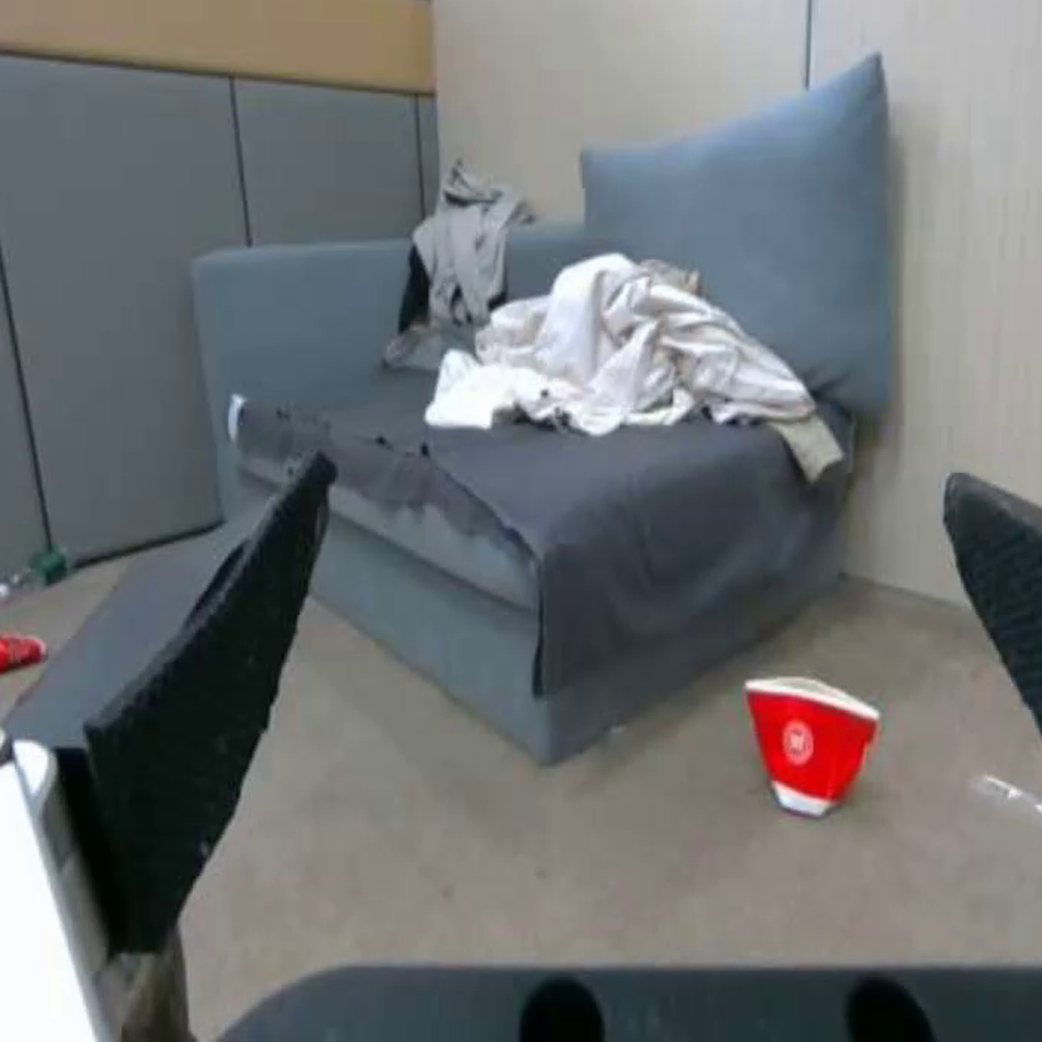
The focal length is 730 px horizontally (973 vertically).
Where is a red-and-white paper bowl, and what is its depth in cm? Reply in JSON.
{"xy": [810, 741], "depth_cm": 83.3}
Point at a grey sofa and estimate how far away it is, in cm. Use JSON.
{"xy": [540, 537], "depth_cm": 83.5}
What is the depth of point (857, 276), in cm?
119.6
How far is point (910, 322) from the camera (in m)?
1.242
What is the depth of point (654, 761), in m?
0.950
